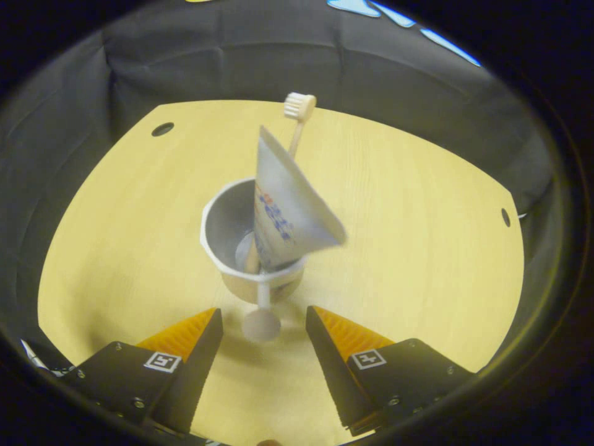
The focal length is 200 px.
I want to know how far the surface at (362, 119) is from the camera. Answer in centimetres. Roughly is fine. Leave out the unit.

38

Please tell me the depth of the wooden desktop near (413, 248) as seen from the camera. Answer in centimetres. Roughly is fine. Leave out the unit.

24

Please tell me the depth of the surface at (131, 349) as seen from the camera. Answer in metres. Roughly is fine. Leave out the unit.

0.05

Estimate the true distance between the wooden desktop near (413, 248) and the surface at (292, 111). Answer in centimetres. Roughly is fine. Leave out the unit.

24

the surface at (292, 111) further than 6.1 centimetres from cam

Yes.

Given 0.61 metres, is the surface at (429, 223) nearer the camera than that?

Yes.

